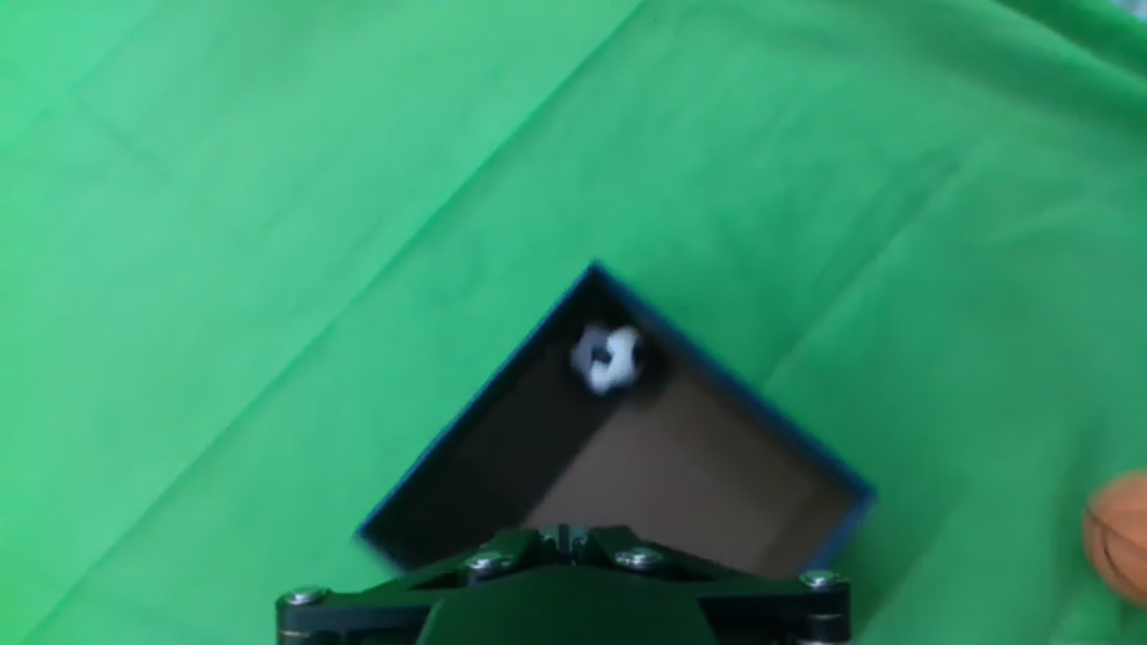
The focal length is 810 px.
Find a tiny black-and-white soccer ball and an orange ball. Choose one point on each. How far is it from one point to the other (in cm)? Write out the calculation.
Tiny black-and-white soccer ball: at (603, 357), depth ≈ 35.7 cm
Orange ball: at (1117, 507), depth ≈ 35.3 cm
Gap across the image ≈ 23.3 cm
Depth gap = 35.7 - 35.3 = 0.4 cm
Distance = √(gap across the image² + depth gap²) = √(23.3² + 0.4²) = 23.3 cm
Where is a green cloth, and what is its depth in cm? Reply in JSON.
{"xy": [319, 181], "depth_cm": 40.7}
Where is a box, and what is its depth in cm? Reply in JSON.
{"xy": [671, 457], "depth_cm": 38.6}
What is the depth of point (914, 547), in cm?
38.6
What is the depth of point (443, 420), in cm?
39.2
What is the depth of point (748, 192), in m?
0.41
